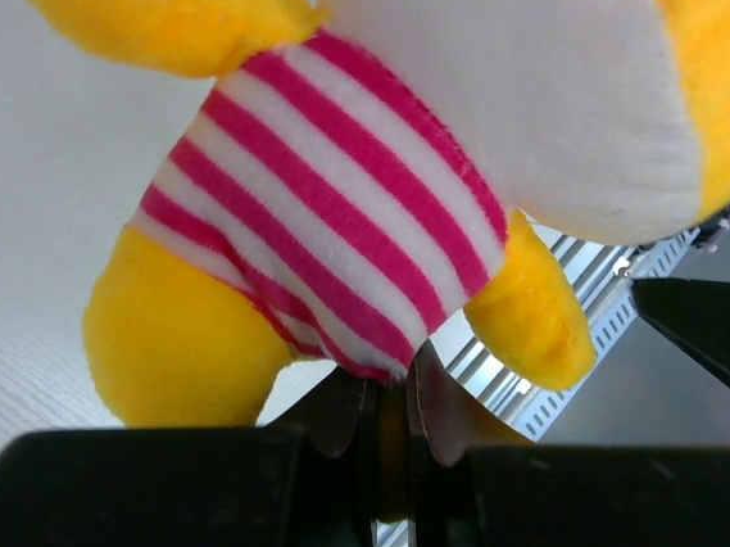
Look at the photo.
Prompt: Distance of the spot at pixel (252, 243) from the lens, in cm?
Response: It's 9.6 centimeters away.

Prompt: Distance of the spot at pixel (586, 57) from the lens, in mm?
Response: Close to 76 millimeters.

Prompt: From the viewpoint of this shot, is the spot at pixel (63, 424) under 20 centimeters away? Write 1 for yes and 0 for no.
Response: 0

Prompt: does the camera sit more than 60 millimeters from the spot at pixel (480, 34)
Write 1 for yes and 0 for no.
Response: 1

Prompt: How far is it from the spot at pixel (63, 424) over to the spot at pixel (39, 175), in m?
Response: Just about 0.144 meters.

